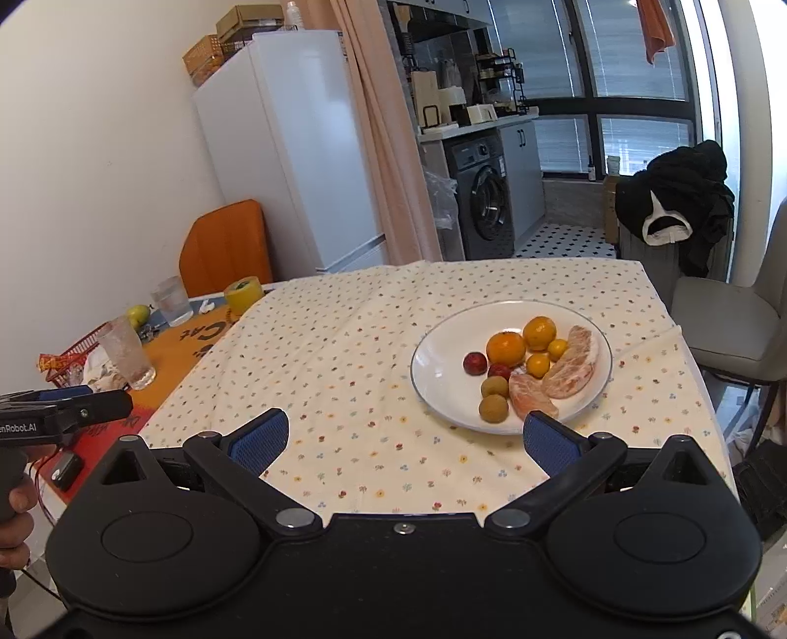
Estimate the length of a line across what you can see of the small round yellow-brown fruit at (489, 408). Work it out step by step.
Real size: about 2.8 cm
Endpoints: (478, 408), (508, 408)
Size in the image = 508 - 478 = 30 px
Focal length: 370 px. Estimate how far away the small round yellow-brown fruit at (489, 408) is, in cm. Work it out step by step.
Distance from the camera = focal length * real size / size in the image = 370 * 2.8 / 30 = 34.5 cm
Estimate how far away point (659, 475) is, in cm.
6.0
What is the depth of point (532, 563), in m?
0.044
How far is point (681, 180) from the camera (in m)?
0.831
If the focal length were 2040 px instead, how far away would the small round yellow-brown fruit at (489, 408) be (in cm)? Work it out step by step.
Distance from the camera = focal length * real size / size in the image = 2040 * 2.8 / 30 = 190.4 cm
